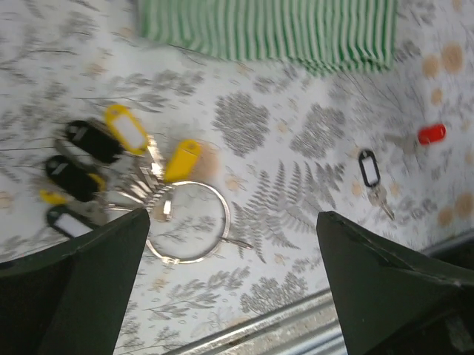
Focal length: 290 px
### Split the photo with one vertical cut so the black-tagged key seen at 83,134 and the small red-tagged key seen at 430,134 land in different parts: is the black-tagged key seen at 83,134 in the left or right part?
Left.

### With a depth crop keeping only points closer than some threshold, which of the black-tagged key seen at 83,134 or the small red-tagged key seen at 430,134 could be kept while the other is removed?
The black-tagged key.

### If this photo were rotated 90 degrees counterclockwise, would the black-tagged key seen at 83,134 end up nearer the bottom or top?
Bottom.

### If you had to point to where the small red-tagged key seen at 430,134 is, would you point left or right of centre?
Right.

